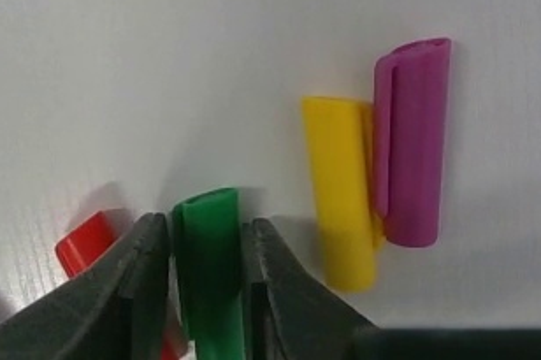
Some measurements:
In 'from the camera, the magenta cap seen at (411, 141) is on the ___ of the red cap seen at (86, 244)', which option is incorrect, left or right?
left
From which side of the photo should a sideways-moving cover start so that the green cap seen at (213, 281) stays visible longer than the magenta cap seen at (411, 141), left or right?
right
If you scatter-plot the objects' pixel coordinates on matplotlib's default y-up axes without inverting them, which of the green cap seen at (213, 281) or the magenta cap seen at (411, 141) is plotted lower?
the magenta cap
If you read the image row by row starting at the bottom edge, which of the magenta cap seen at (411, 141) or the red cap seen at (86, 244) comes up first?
the red cap
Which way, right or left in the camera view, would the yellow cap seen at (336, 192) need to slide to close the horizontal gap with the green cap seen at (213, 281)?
left
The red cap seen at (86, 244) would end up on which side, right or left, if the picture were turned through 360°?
left
